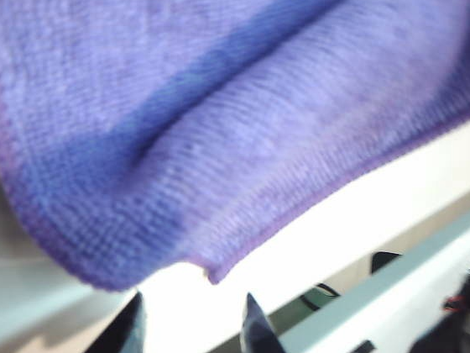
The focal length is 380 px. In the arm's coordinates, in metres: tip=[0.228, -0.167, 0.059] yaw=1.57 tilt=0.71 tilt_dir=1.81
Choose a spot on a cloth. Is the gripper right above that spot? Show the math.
Cloth: pixel (176, 101)
Spot straight below the gripper: (160, 274)
Gap right in the picture ≈ 0.014 m
Gap up in the picture ≈ 0.045 m
Picture right, in the arm's axes = (cos(yaw), sin(yaw)) = (cos(1.57), sin(1.57)) = (0.001, 1.000)
Picture up, in the arm's axes = (-sin(yaw), cos(yaw)) = (-1.000, 0.001)
Move = gap right * picture right + gap up * picture up = 0.014 * (0.001, 1.000) + 0.045 * (-1.000, 0.001) = (-0.045, 0.014) m
New position = tip + move = (0.228, -0.167) + (-0.045, 0.014) = (0.183, -0.153) m
Distance to move = sqrt((-0.045)^2 + 0.014^2) = 0.047 m
Lined up (within 0.02 m)? 0.047 >= 0.02, so no
